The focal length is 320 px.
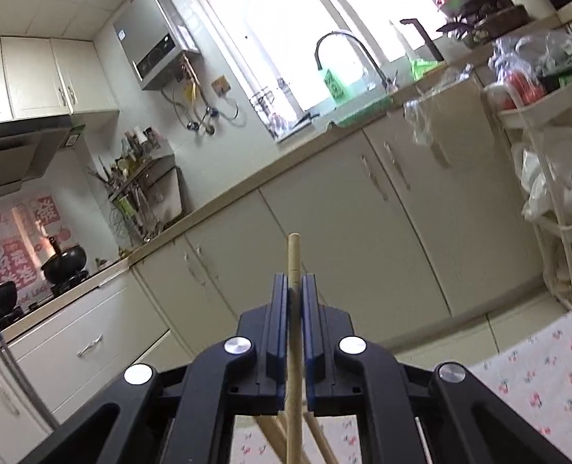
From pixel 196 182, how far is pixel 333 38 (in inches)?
41.43

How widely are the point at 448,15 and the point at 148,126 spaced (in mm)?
1667

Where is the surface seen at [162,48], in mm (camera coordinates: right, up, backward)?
(-645, 925, -1332)

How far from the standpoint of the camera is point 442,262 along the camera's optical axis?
87.8 cm

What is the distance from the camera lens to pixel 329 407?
2.76 inches

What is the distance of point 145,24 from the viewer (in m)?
1.31

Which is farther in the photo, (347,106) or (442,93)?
(347,106)

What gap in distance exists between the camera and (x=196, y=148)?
5.376 feet

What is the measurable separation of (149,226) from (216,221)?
82.5cm

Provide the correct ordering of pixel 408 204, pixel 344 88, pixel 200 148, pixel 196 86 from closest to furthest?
pixel 408 204 → pixel 344 88 → pixel 196 86 → pixel 200 148

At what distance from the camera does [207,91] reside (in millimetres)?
1511

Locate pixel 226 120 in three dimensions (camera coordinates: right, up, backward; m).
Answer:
(-0.308, 0.569, -1.536)

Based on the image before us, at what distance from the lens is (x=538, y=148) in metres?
0.49

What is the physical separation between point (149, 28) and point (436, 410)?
6.059ft

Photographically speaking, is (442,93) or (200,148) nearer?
(442,93)

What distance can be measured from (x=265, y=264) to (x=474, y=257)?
0.69 metres

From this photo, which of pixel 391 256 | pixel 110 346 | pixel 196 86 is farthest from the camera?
pixel 196 86

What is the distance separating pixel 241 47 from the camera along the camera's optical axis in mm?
1496

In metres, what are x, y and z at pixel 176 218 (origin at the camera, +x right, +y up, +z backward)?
(-0.597, 0.069, -1.652)

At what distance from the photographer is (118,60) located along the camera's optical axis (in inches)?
63.98

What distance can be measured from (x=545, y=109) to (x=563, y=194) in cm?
19.1

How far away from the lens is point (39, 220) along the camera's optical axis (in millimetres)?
1420

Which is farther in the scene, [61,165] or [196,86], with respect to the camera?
[61,165]
